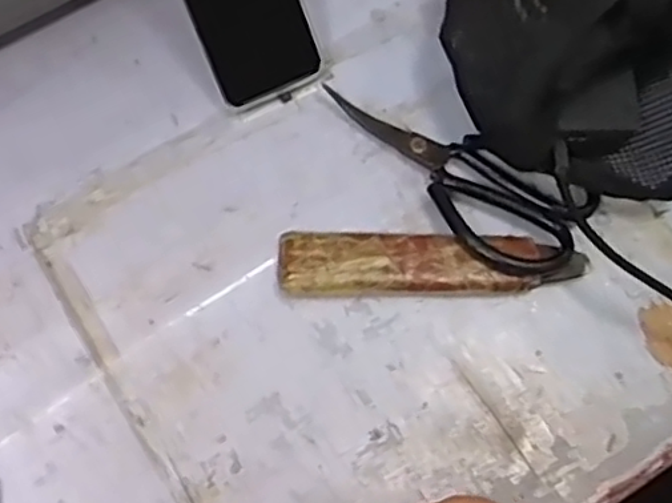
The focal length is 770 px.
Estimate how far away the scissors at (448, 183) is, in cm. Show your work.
Edge pixels: (323, 84), (564, 279)
Physical span across the line of sight ~ 20.3 cm
Apparent span = sqrt((564 - 323)**2 + (279 - 84)**2) = 310 px
Depth = focal length * physical span / apparent span = 770 * 20.3 / 310 = 50.4 cm
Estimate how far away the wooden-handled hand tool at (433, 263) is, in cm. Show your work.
Edge pixels: (277, 263), (587, 263)
Physical span across the line of sight ~ 19.4 cm
Apparent span = 587 - 277 = 310 px
Depth = focal length * physical span / apparent span = 770 * 19.4 / 310 = 48.2 cm
